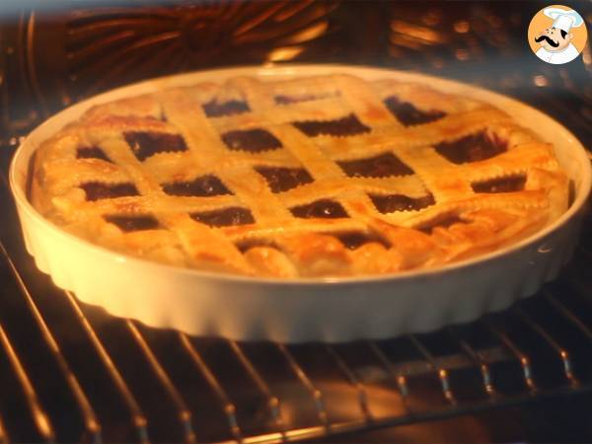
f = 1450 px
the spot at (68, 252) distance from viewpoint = 64.4 centimetres
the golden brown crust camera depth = 72.4 centimetres
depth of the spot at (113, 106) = 76.1 centimetres
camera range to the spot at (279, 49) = 84.8 centimetres
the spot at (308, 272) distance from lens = 63.7 centimetres
